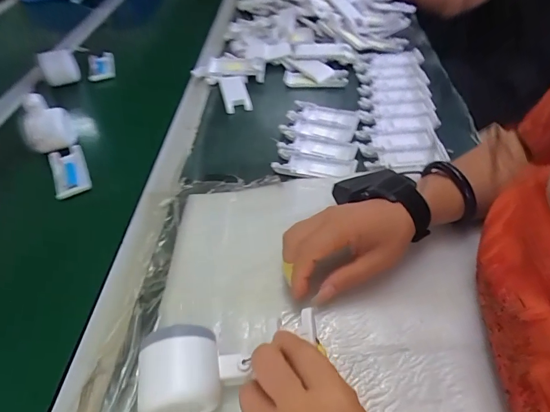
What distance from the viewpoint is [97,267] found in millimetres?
676

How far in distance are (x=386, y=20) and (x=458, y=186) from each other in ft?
1.786

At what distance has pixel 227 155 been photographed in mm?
526

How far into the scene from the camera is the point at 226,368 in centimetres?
28.6

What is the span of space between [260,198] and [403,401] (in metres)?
0.253

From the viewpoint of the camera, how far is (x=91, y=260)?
2.197 ft

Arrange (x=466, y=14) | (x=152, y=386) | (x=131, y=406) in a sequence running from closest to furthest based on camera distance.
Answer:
(x=152, y=386), (x=131, y=406), (x=466, y=14)

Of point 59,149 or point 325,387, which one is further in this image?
point 59,149

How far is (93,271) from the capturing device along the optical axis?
26.76 inches

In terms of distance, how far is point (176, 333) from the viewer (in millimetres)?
276

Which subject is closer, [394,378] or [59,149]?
[394,378]

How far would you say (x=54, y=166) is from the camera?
0.525 meters

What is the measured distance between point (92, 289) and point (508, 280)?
0.667 meters

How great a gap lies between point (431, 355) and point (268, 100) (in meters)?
0.452

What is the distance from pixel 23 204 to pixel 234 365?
49.6 cm

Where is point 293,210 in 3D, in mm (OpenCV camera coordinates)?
(21, 6, 432)

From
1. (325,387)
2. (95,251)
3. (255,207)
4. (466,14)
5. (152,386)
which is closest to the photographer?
(325,387)

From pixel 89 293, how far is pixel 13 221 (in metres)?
0.182

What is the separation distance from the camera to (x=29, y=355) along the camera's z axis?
0.687 metres

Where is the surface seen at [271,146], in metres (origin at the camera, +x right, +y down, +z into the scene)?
(-0.004, -0.087, 0.541)

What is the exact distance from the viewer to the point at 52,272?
66.6 centimetres

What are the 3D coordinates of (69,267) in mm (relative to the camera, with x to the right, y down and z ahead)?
(-367, 110, 669)

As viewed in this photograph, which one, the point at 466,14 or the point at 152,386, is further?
the point at 466,14
